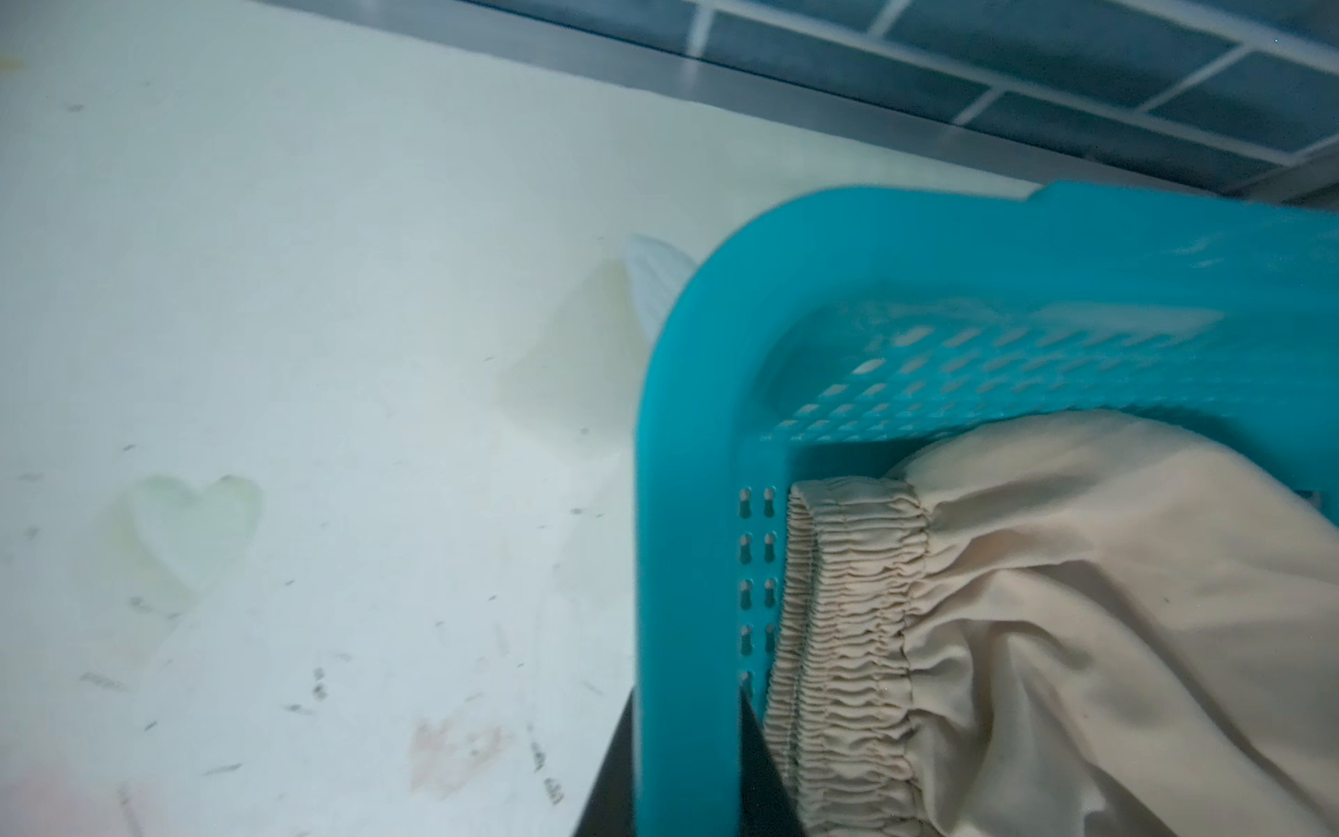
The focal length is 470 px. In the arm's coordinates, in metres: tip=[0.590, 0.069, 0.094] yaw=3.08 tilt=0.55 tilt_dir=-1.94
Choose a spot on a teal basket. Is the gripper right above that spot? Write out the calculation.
Teal basket: at (943, 245)
Spot straight below the gripper: (674, 703)
Gap right in the picture ≈ 0.035 m
Gap up in the picture ≈ 0.076 m
Picture right, in the arm's axes = (cos(yaw), sin(yaw)) = (cos(3.08), sin(3.08)) = (-0.998, 0.062)
Picture up, in the arm's axes = (-sin(yaw), cos(yaw)) = (-0.062, -0.998)
Move = gap right · picture right + gap up · picture up = 0.035 · (-0.998, 0.062) + 0.076 · (-0.062, -0.998) = (-0.040, -0.074) m
Target = tip + move = (0.590, 0.069) + (-0.040, -0.074) = (0.550, -0.005) m
Length of the move = √((-0.040)² + (-0.074)²) = 0.084 m
Lined up (within 0.02 m)? 0.084 ≥ 0.02, so no
